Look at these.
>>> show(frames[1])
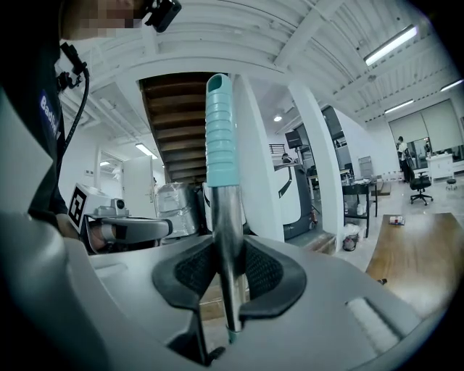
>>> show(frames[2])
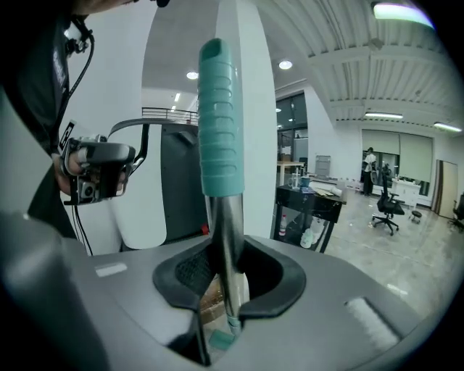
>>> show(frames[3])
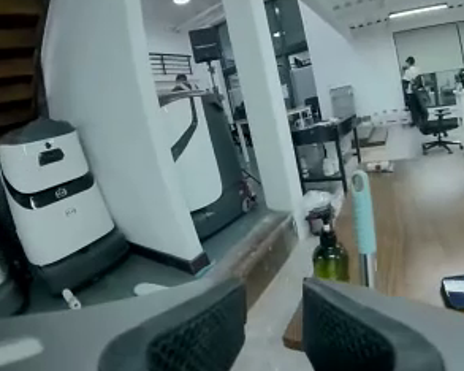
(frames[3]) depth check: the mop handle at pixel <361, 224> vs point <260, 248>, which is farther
Point <260, 248>.
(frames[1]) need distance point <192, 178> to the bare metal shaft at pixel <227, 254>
2.70 m.
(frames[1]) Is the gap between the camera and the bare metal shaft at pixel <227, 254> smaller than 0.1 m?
Yep.
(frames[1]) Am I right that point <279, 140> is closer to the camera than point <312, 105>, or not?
Nope.
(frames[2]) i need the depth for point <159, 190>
0.57 m.
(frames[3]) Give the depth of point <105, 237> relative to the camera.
1.62 m.
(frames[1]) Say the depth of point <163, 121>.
1.45 m.
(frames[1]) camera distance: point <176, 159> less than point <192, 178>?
Yep.
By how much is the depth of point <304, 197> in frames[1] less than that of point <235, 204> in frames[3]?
0.48 m.
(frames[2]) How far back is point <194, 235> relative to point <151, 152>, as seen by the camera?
0.20 m.
